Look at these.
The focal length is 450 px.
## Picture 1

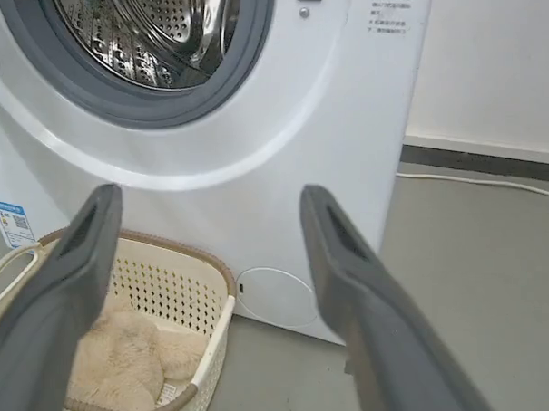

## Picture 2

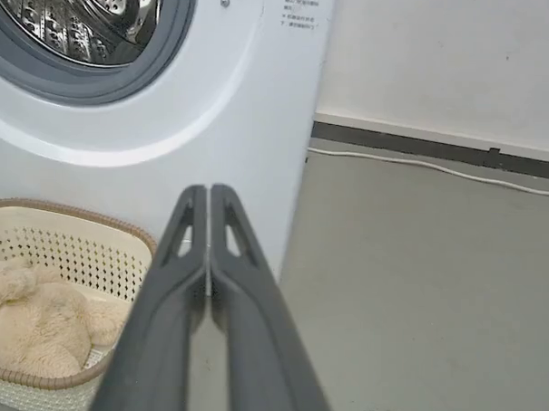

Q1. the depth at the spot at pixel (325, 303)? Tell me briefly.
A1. Approximately 29.4 inches.

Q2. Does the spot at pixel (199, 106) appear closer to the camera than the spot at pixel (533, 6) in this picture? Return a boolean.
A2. true

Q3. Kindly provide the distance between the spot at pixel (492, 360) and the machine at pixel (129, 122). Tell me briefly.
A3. approx 24.2 inches

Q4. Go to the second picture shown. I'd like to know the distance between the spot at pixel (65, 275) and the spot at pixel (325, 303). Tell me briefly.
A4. Best guess: 16.3 inches.

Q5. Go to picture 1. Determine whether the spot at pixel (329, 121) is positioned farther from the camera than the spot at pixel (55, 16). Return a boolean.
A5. false

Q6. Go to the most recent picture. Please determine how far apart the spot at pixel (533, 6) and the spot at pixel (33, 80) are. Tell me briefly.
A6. I get 34.0 inches.

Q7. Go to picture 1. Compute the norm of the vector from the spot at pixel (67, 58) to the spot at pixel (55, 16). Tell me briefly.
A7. Approximately 2.4 inches.

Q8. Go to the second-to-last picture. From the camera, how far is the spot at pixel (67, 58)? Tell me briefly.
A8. 21.1 inches.

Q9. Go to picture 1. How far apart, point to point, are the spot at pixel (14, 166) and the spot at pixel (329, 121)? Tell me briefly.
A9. They're about 18.6 inches apart.

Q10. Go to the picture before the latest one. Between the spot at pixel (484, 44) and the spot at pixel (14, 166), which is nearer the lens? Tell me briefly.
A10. The spot at pixel (14, 166) sits closer.

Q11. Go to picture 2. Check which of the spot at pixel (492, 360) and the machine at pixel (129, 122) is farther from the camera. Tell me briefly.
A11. That would be the spot at pixel (492, 360).

